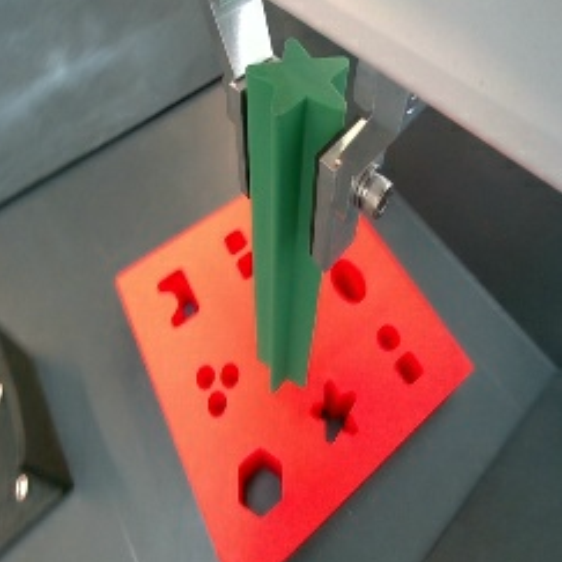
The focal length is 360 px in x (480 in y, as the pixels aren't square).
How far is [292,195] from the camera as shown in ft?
0.449

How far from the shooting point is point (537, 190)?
0.309 m

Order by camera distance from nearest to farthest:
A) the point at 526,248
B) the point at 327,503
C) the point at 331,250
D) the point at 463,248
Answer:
the point at 331,250 < the point at 327,503 < the point at 526,248 < the point at 463,248

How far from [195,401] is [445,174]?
299 mm

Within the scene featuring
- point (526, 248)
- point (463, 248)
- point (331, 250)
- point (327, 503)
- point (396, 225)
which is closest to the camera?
point (331, 250)

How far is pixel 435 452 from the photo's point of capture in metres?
0.323

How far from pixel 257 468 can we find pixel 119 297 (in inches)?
7.97

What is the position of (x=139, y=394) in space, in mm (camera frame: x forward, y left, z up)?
(341, 134, -81)

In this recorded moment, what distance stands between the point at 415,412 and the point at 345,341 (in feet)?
0.227

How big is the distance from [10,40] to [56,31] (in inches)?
1.97

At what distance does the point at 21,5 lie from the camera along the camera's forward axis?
1.384 ft

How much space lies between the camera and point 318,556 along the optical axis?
11.40 inches

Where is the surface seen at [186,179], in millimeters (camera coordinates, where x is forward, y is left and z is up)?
(450, 119, 96)

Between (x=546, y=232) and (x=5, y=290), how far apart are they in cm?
53.8

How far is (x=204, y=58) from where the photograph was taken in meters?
0.513

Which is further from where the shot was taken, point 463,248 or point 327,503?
point 463,248

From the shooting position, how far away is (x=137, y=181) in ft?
1.472

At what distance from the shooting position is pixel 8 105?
424 millimetres

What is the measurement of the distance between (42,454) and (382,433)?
267 mm

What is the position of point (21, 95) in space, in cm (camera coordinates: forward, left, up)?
(42.8, 31.3, 16.8)

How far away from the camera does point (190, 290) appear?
0.335m

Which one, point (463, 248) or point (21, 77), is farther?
point (21, 77)

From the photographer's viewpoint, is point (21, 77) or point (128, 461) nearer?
point (128, 461)
